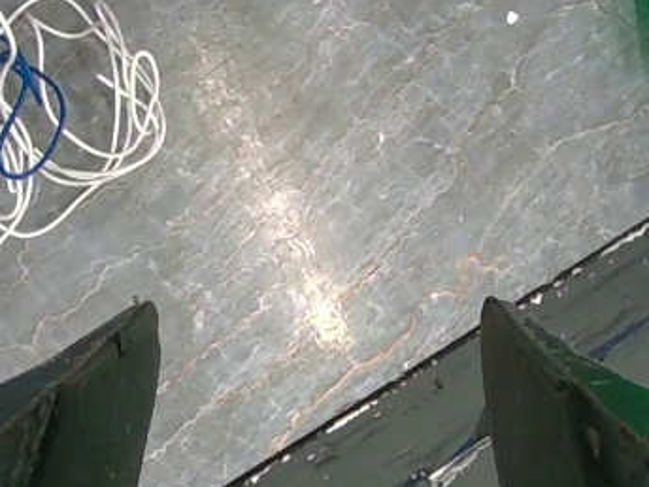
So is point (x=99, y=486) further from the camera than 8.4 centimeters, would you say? Yes.
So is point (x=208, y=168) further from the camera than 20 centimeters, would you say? Yes.
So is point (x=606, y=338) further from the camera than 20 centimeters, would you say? Yes.
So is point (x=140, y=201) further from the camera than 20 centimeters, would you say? Yes.
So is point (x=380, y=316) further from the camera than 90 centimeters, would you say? No.
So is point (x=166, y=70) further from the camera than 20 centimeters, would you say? Yes.
